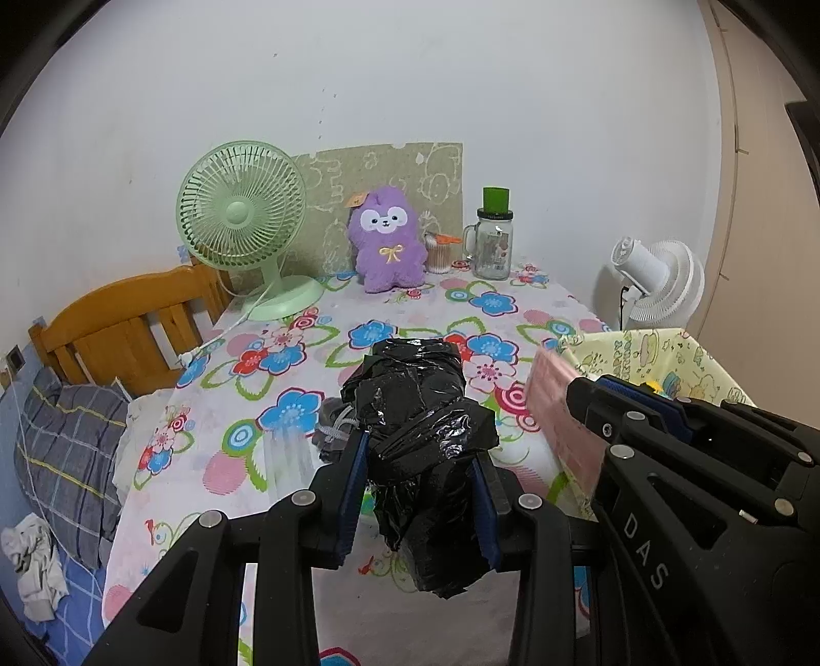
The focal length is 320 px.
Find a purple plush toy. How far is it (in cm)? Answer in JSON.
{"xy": [390, 241], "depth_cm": 56.3}
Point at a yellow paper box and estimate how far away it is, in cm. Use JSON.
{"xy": [667, 354], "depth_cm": 28.8}
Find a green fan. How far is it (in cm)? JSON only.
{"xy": [241, 226], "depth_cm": 39.3}
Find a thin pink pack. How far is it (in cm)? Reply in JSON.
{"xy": [559, 415], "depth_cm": 15.4}
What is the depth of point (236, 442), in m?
0.309
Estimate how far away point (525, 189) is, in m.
0.651
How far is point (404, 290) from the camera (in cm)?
59.7
